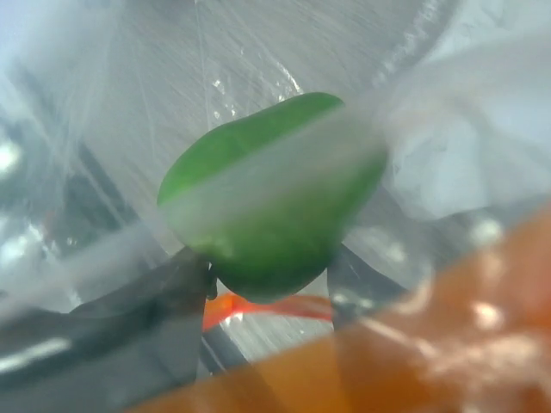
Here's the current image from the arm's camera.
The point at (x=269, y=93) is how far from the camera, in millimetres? 229mm, roughly.
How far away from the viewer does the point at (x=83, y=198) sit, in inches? The depth is 14.3in.
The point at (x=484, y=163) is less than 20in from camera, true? yes
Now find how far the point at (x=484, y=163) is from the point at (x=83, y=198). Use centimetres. It comes to 37.1cm.
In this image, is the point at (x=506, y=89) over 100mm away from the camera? yes
